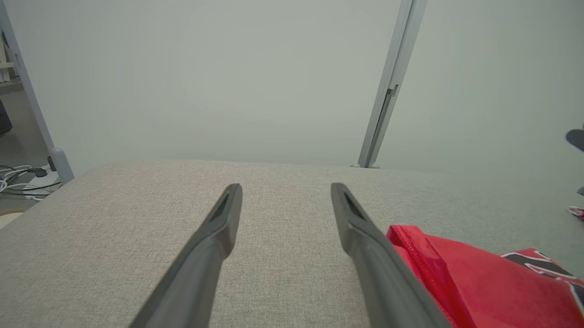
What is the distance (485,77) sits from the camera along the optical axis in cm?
66.4

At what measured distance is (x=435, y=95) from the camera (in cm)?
68.4

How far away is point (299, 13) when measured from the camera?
0.554 meters

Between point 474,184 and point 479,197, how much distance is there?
0.063 meters

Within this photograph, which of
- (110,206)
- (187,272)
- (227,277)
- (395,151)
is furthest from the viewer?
(395,151)

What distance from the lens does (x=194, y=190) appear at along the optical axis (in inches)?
12.60

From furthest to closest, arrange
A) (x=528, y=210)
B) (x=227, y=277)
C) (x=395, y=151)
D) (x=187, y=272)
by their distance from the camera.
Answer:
(x=395, y=151) > (x=528, y=210) > (x=227, y=277) > (x=187, y=272)

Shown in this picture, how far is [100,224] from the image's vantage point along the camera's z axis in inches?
9.74

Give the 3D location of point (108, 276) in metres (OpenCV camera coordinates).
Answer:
(-0.167, 0.093, 0.194)

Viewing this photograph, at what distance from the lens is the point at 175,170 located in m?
0.379

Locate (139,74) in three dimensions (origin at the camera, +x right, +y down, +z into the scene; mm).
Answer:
(-415, -267, 586)

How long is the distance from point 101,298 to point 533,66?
111.3 centimetres

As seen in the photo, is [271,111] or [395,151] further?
[395,151]

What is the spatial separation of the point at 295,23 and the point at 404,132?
473 millimetres

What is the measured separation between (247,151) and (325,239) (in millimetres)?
522

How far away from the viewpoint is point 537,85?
2.236ft

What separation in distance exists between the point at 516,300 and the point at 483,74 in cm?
75.9

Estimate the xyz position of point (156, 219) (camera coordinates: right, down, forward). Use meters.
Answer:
(-0.162, 0.054, 0.260)

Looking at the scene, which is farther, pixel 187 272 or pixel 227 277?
pixel 227 277

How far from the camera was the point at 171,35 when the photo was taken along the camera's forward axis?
21.66 inches

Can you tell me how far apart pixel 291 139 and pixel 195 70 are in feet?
1.089

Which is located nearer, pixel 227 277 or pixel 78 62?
pixel 227 277

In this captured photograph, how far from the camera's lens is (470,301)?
0.155m
